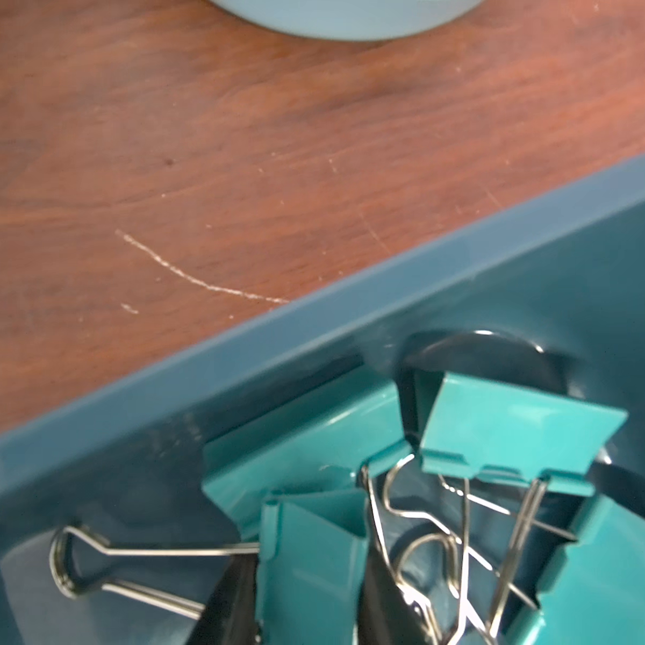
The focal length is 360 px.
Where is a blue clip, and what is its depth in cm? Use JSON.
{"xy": [502, 433], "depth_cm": 9.7}
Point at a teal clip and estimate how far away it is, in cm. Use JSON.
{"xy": [312, 527], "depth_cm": 7.6}
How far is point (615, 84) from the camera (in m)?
0.119
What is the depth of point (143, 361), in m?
0.100
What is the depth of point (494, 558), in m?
0.106
